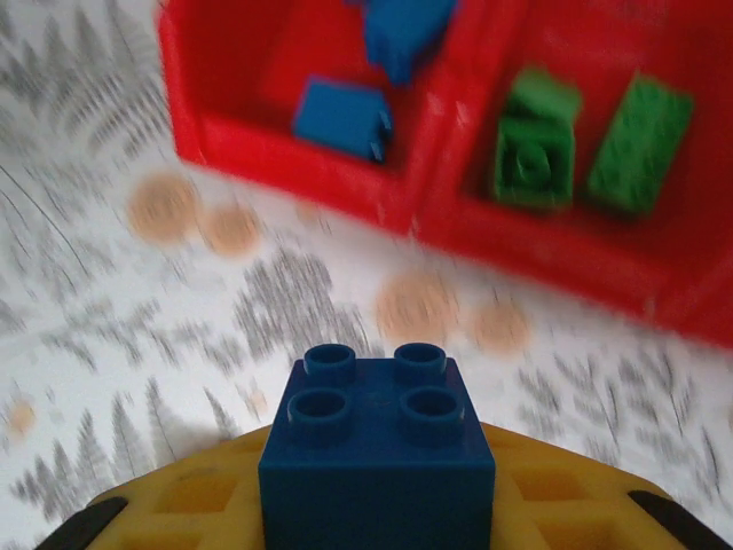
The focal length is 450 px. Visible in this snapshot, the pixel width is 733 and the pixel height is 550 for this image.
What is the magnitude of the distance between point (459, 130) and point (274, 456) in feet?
0.437

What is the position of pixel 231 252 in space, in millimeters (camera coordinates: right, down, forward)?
(-73, -12, 237)

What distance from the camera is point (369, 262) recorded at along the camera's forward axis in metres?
0.232

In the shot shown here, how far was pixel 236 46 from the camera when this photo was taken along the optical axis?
21.3 cm

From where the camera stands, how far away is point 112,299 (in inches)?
9.33

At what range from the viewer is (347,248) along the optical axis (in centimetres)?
23.4

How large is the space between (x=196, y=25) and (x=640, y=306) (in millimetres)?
219

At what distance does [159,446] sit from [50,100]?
0.679ft

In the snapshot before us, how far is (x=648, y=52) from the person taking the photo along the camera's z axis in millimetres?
236

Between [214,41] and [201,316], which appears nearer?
[214,41]

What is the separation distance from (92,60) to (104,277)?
0.429 feet

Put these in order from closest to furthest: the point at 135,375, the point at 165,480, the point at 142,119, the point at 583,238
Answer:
the point at 165,480 < the point at 583,238 < the point at 135,375 < the point at 142,119

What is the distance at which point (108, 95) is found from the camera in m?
0.255

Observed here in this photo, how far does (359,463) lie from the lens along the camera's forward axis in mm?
64

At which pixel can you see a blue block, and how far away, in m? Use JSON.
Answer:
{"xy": [377, 455], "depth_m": 0.066}

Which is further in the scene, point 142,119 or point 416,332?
point 142,119

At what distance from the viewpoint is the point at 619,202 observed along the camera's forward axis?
0.676 ft

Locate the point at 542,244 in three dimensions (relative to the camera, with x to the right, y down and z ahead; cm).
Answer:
(7.2, -1.2, 18.6)
